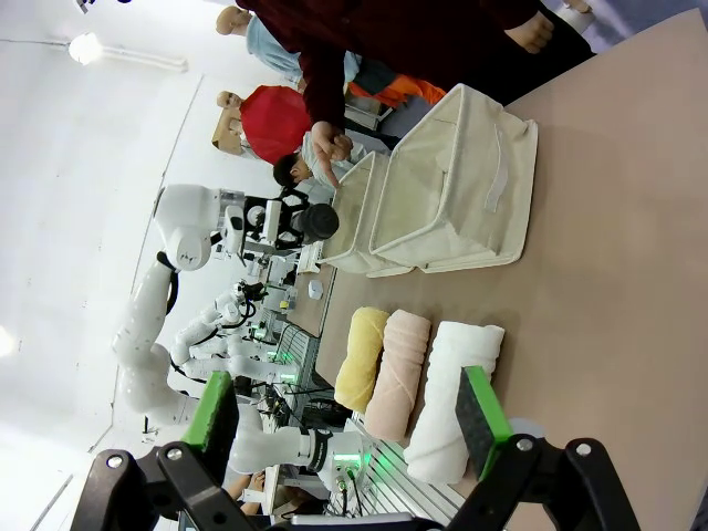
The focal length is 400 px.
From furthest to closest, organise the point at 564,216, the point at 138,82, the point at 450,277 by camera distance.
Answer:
the point at 138,82, the point at 450,277, the point at 564,216

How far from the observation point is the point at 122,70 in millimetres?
4424

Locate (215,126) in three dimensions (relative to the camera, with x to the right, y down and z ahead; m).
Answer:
(-1.906, -1.996, 5.010)

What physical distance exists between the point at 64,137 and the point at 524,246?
19.207 feet

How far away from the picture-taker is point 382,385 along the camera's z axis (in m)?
0.644

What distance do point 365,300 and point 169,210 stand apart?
52.3 cm

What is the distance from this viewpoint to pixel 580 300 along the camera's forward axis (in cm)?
38.6

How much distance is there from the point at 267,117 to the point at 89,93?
11.987 ft

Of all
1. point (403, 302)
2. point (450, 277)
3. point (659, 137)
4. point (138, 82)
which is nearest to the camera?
point (659, 137)

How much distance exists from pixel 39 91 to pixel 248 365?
17.199 ft

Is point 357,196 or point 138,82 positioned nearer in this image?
point 357,196

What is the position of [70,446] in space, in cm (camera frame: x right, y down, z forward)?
(-332.4, 202.0, 353.3)

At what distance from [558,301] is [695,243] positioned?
181mm

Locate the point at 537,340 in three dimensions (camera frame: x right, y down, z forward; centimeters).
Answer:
(21.3, 7.8, 43.4)

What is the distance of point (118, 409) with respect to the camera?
447.4cm

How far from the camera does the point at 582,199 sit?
0.414 metres

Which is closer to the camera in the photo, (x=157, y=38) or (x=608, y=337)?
(x=608, y=337)

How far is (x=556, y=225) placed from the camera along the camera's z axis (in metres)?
0.447

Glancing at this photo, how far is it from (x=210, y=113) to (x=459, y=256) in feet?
17.589

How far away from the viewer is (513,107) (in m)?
0.586

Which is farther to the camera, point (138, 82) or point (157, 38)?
point (138, 82)

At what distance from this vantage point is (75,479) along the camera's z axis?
9.418ft

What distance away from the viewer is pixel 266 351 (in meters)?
2.830
